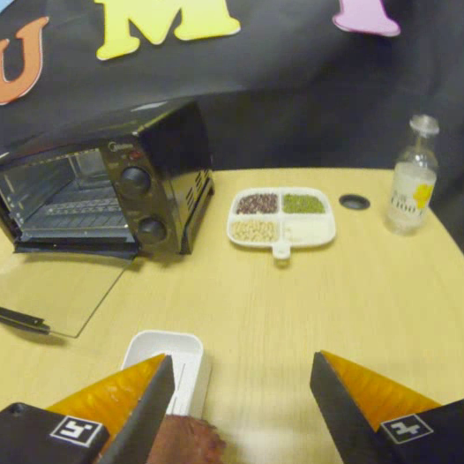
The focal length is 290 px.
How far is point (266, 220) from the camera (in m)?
0.42
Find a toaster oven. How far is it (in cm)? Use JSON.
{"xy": [101, 189], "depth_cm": 50.8}
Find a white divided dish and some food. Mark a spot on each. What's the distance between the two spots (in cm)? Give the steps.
White divided dish: pixel (301, 228), depth ≈ 39.9 cm
Food: pixel (250, 231), depth ≈ 40.6 cm
Offset in the image plane ≈ 7.3 cm
Depth offset = 40.6 - 39.9 = 0.7 cm
Total distance = √(offset in the image plane² + depth offset²) = √(7.3² + 0.7²) = 7.3 cm
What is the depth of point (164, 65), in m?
0.51
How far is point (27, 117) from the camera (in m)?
0.56
